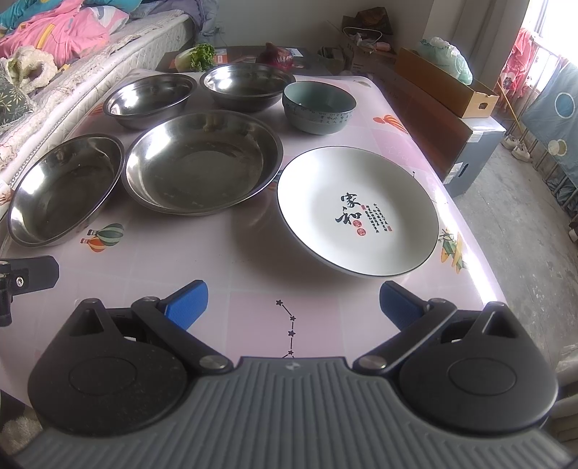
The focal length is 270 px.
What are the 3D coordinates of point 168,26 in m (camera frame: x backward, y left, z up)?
(-0.914, 0.571, 0.892)

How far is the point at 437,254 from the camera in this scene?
0.950 feet

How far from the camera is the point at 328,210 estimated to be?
11.72 inches

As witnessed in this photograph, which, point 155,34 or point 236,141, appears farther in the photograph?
point 155,34

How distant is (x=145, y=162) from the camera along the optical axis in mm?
307

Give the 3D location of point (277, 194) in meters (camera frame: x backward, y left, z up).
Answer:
(-0.269, 0.015, 0.026)

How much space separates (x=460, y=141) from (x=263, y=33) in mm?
1538

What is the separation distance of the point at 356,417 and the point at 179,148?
374 mm

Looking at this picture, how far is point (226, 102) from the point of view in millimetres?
405

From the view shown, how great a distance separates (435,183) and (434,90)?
2.284ft

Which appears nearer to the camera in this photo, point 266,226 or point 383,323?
point 383,323

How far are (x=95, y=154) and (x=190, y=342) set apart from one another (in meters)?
0.369

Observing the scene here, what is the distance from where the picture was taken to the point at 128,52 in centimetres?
65.0

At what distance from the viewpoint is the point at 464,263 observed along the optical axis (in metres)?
0.288

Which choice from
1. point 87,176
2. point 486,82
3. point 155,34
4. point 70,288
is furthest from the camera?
point 486,82

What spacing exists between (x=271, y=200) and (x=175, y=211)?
0.111 meters

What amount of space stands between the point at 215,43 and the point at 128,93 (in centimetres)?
162.9

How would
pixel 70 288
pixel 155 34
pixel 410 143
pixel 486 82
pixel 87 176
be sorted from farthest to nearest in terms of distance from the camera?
pixel 486 82 → pixel 155 34 → pixel 410 143 → pixel 87 176 → pixel 70 288

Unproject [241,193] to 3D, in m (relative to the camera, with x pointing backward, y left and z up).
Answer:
(-0.304, 0.058, 0.030)

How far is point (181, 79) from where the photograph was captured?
1.332 feet

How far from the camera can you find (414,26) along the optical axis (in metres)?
1.170

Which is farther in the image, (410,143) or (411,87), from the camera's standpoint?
(411,87)

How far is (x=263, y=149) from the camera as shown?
0.336 m
